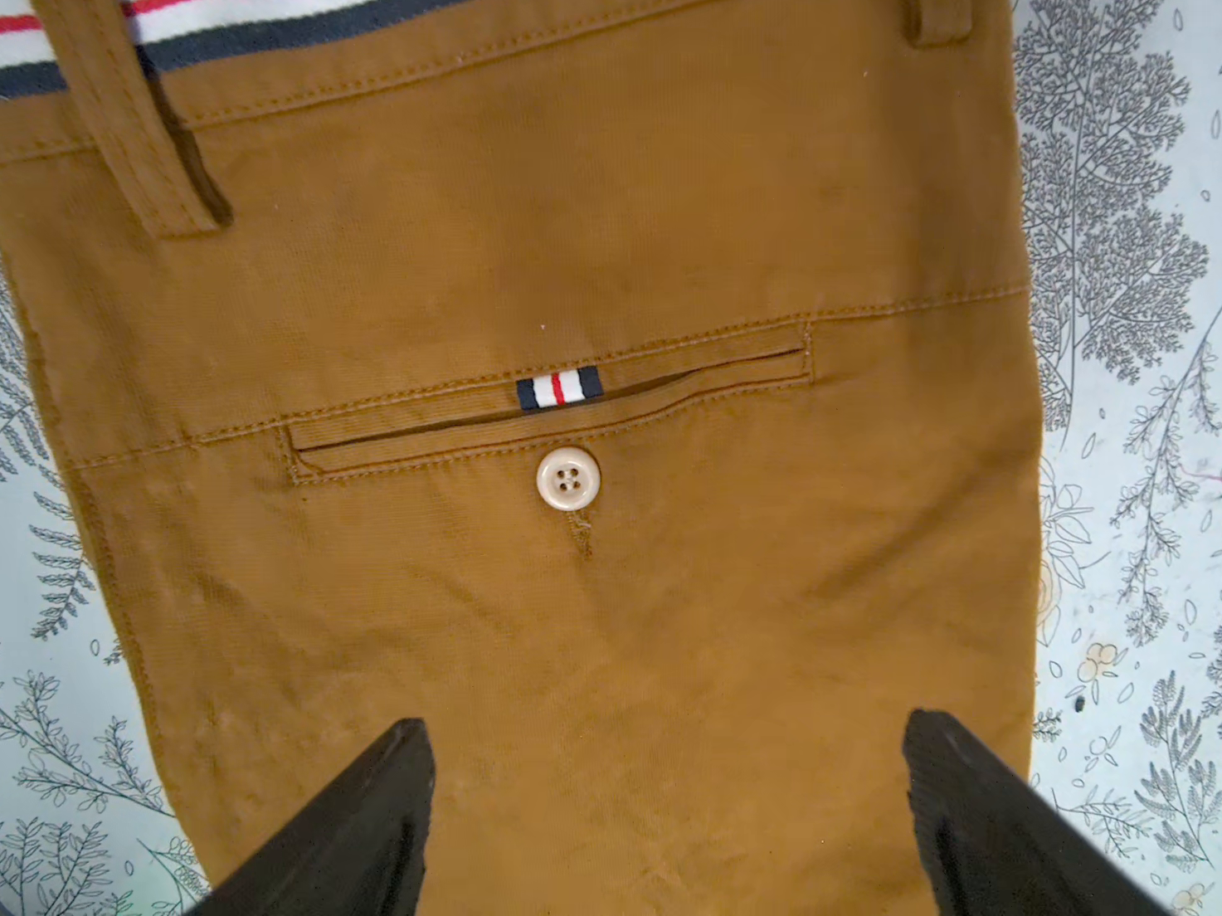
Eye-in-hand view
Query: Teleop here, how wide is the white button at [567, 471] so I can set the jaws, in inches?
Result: 0.6 inches
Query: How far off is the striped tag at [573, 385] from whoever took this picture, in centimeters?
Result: 14.7 centimeters
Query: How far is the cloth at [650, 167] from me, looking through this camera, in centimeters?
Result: 13.5 centimeters
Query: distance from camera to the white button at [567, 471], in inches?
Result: 5.9 inches
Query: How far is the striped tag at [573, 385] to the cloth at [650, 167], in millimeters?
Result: 54 millimeters
